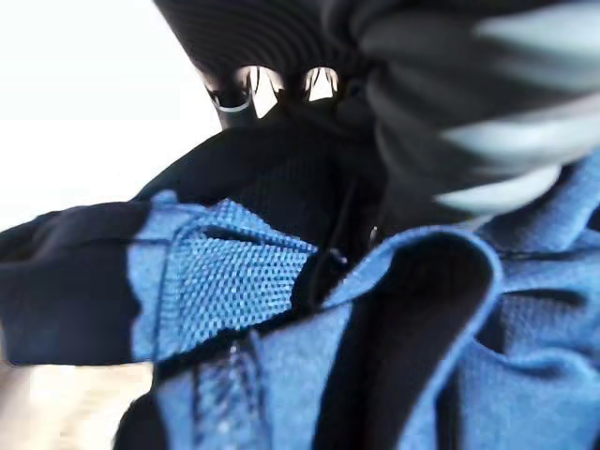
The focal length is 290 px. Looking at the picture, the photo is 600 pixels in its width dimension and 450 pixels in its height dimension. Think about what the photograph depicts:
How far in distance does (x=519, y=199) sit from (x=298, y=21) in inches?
2.31

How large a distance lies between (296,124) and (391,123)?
46 mm

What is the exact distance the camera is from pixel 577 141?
45 millimetres

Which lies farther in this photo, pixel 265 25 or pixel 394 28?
pixel 265 25

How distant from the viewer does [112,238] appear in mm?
57

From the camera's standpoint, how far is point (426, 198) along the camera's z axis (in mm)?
62

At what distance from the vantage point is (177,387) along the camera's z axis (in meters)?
0.044

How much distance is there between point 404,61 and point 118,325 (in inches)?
2.56

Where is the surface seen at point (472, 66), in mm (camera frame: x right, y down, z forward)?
(22, -23, 39)

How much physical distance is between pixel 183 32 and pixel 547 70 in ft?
0.248

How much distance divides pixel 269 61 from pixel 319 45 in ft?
0.048

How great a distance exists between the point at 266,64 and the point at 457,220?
0.202 ft

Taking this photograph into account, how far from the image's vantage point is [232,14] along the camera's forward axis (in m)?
0.066

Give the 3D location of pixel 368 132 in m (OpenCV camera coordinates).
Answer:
(0.018, -0.031, 0.083)

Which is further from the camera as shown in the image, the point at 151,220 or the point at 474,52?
the point at 151,220

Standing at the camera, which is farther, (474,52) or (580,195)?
(580,195)

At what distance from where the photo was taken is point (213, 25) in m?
0.070

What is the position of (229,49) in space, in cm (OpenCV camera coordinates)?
(-2.0, -5.0, 7.6)

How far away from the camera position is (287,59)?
0.242 feet

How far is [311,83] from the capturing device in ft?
0.374

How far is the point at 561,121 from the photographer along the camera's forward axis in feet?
0.141
